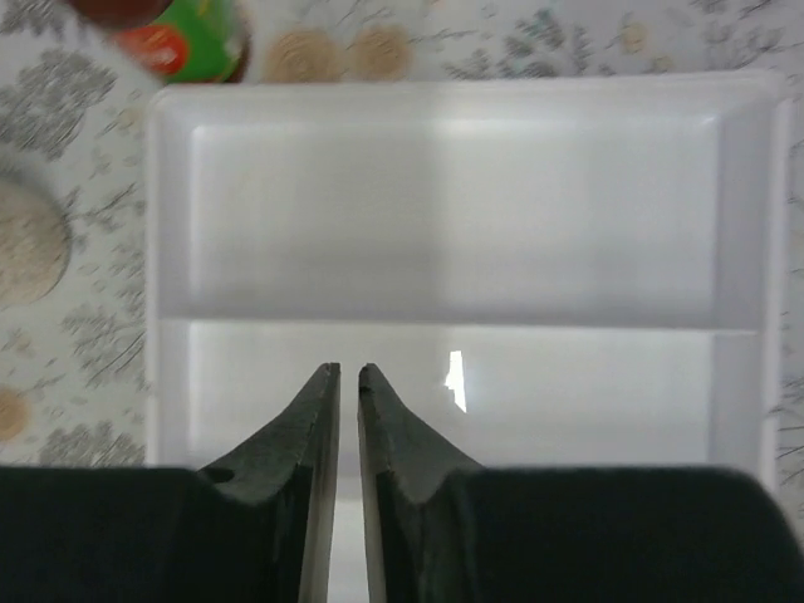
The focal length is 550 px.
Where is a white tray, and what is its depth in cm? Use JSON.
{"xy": [524, 226], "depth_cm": 26.5}
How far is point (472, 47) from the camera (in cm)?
26.6
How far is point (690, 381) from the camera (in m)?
0.26
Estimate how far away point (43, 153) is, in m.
0.29
